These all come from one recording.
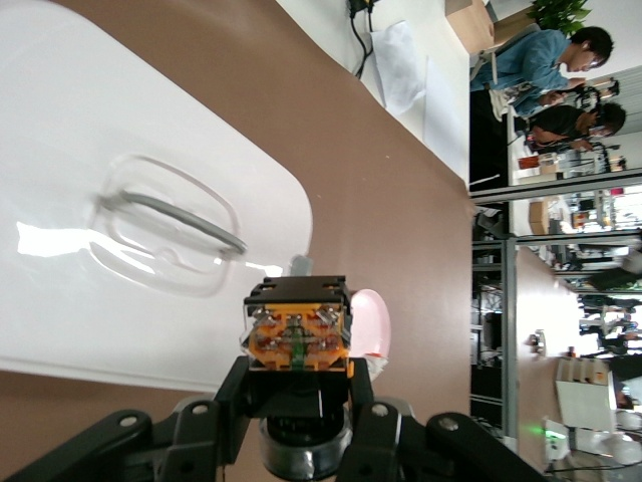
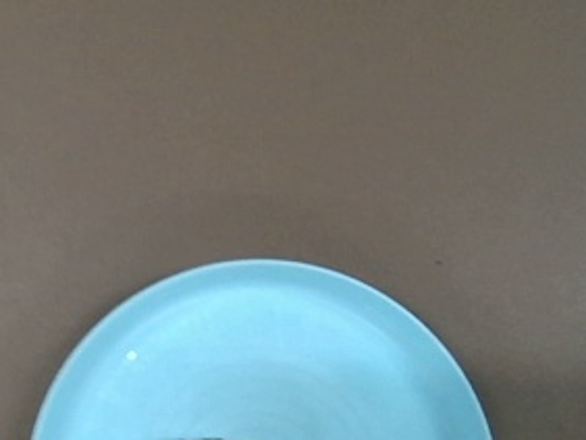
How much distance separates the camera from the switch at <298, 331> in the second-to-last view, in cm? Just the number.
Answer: 12.8
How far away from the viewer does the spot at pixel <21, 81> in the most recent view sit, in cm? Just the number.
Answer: 34.3
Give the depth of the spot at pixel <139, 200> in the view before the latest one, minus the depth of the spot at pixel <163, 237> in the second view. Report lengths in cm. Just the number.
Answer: -7.3
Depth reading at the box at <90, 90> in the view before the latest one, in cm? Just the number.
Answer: 26.8
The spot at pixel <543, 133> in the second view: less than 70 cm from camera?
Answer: yes
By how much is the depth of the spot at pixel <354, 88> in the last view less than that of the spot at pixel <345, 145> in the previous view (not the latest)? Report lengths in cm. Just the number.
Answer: 41.9
